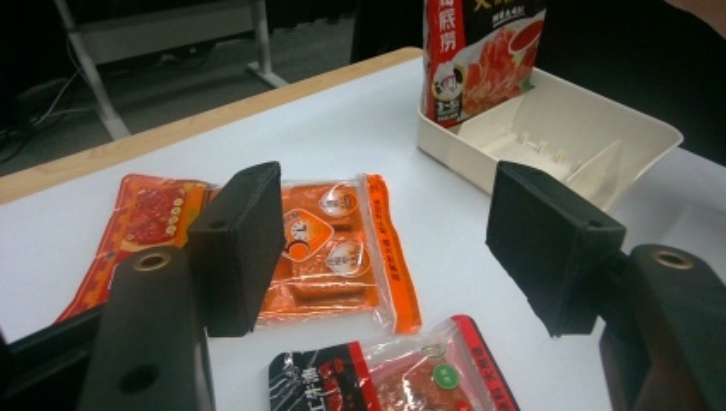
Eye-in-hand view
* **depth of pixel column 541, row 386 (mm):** 264
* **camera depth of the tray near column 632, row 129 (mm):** 387
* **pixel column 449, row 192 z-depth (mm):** 408
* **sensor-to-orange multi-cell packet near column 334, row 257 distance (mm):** 304
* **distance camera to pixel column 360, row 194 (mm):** 375
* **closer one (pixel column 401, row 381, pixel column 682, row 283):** pixel column 682, row 283
